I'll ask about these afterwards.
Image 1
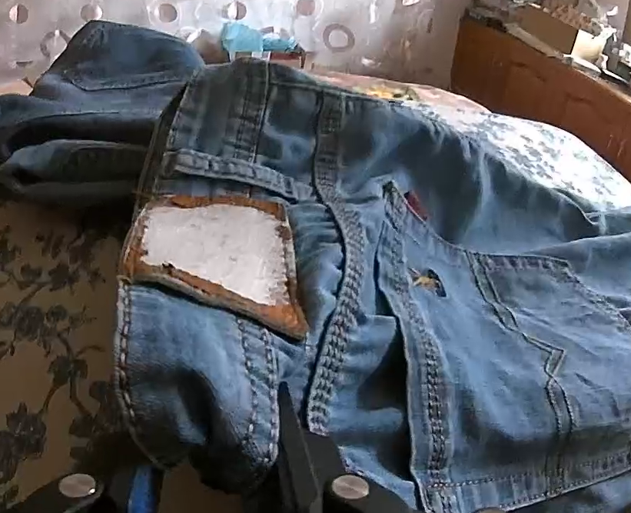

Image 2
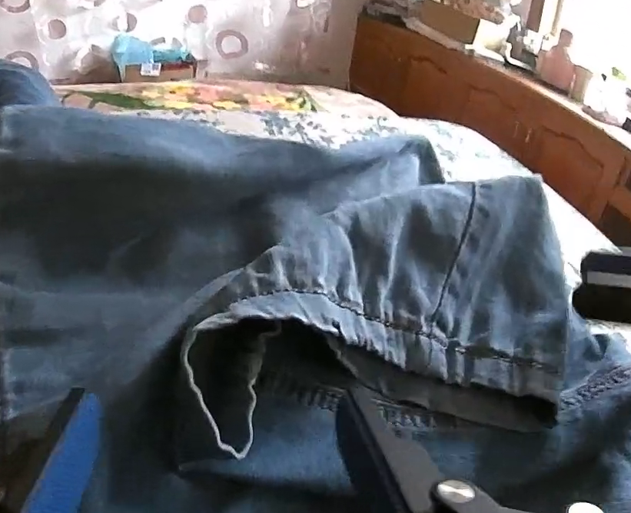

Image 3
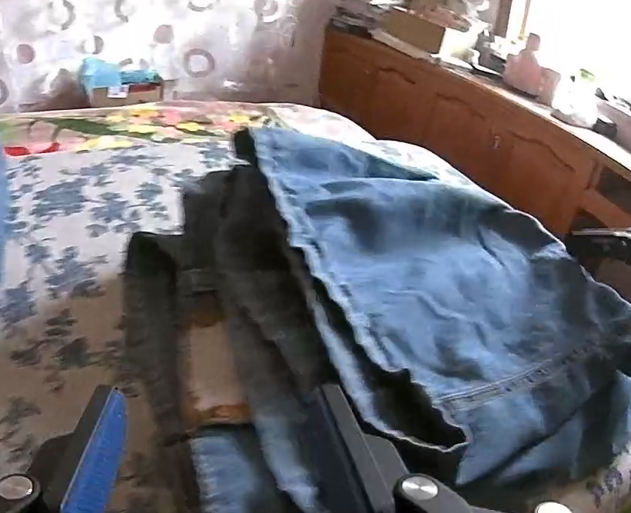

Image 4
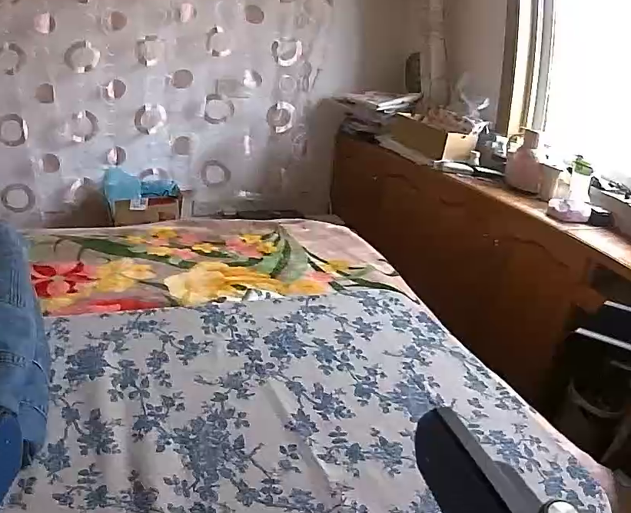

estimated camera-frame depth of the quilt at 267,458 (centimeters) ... 35
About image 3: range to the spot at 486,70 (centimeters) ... 179
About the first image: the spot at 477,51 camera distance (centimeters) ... 213
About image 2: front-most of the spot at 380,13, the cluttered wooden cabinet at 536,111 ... cluttered wooden cabinet at 536,111
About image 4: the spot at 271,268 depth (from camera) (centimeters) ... 134
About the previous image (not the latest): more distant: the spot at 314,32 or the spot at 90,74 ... spot at 314,32
